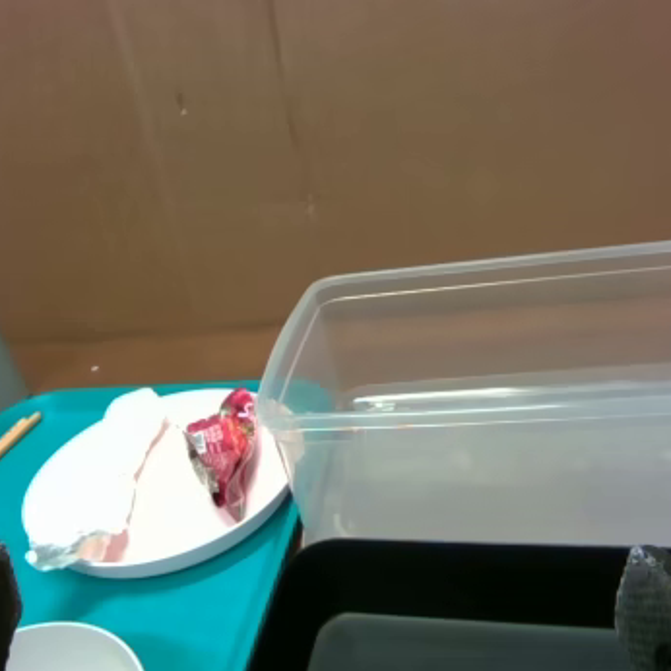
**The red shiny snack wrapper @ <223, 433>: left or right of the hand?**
Left

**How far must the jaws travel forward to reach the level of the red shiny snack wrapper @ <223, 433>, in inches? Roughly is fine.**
Approximately 12 inches

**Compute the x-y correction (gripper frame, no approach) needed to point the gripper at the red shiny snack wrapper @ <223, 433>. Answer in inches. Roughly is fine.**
Left: 3 inches, down: 7 inches

